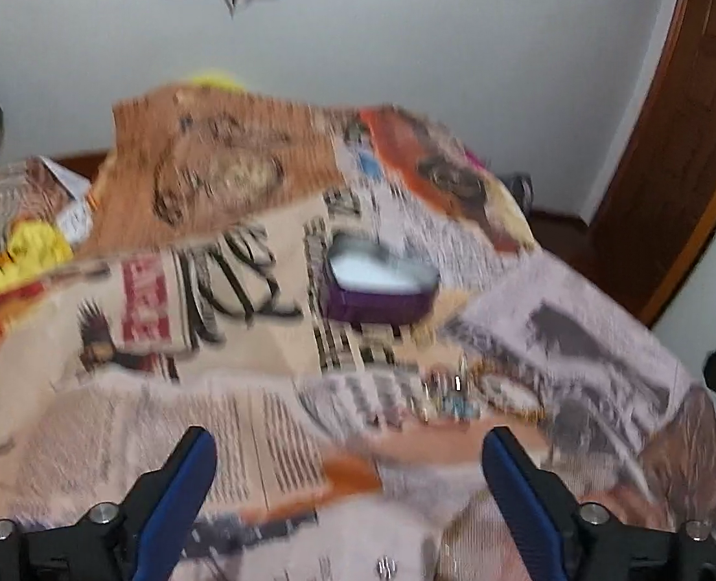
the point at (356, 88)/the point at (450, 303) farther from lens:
The point at (356, 88).
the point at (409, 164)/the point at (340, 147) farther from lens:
The point at (409, 164).
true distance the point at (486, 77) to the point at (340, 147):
1.18 metres.
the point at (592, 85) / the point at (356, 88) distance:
1.22 metres.
